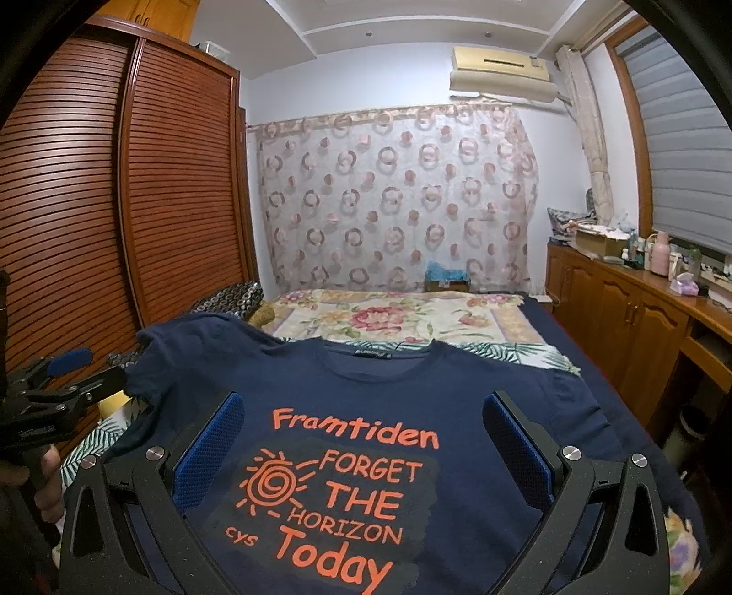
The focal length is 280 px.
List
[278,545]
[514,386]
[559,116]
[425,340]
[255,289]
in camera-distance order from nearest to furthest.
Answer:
[278,545]
[514,386]
[255,289]
[425,340]
[559,116]

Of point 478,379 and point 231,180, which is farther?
point 231,180

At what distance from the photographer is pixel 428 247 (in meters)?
2.15

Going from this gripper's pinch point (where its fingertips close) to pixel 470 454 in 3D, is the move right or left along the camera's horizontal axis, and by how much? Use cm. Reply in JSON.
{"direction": "right", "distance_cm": 10.7}

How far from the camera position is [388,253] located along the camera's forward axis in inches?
87.63

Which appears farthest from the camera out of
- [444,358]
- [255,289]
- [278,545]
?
[255,289]

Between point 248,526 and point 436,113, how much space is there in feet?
7.94

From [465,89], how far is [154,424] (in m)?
2.50

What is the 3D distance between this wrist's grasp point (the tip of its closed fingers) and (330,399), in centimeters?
25.6

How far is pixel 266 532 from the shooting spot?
18.4 centimetres

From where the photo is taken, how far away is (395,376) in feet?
1.33

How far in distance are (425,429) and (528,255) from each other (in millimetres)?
2184

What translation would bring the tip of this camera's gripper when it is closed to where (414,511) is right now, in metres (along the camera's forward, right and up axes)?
(0.075, 0.041, -0.137)

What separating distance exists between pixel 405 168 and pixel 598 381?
190.7 centimetres

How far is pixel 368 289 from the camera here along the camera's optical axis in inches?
92.44

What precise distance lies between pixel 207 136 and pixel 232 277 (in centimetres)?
72.5

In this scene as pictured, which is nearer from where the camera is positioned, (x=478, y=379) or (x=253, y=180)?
(x=478, y=379)

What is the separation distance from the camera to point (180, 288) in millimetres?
976

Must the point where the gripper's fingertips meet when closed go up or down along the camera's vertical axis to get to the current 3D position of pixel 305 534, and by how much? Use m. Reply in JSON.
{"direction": "down", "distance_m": 0.151}

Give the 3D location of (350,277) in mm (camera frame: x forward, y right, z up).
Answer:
(2345, -125, 288)

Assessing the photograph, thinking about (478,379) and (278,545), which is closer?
(278,545)

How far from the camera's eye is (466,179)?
6.270ft

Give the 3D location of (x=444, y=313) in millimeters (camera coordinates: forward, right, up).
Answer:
(1316, 369, -6)

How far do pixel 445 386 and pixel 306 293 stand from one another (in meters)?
1.42

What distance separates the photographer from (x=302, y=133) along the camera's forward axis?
6.506ft

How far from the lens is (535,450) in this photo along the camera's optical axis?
0.07 m

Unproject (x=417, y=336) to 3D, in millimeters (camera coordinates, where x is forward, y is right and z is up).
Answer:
(1126, 203, -93)
